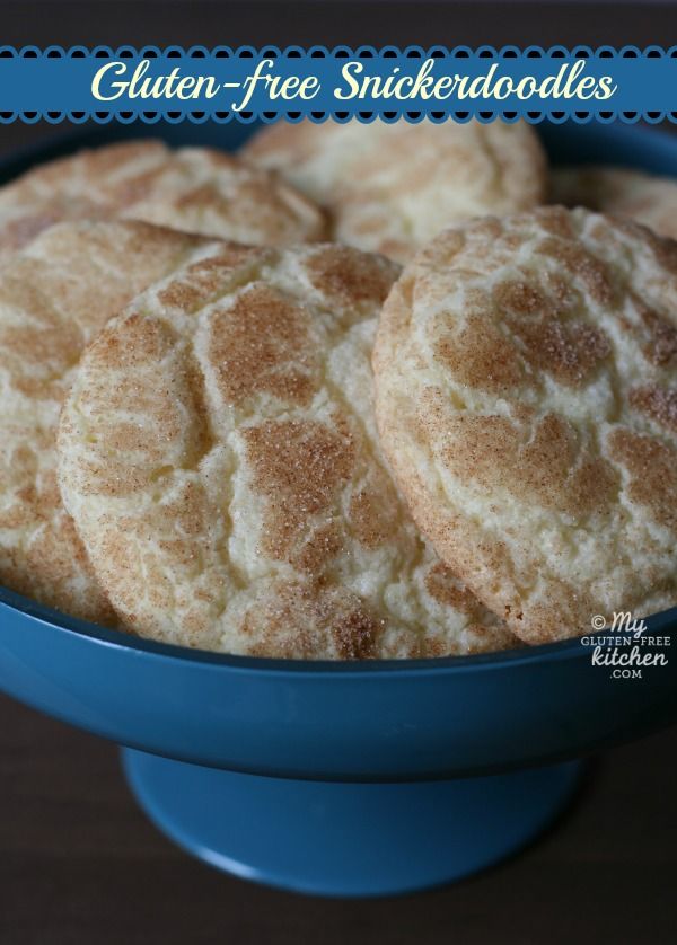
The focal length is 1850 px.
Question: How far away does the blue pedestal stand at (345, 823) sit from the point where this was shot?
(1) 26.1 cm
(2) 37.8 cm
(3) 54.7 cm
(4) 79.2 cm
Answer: (2) 37.8 cm

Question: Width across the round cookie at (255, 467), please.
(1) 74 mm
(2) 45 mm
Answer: (1) 74 mm

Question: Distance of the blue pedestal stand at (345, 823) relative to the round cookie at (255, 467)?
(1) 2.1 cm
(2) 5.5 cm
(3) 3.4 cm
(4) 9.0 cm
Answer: (4) 9.0 cm

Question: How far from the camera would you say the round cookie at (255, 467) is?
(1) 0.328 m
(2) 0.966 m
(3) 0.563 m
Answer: (1) 0.328 m

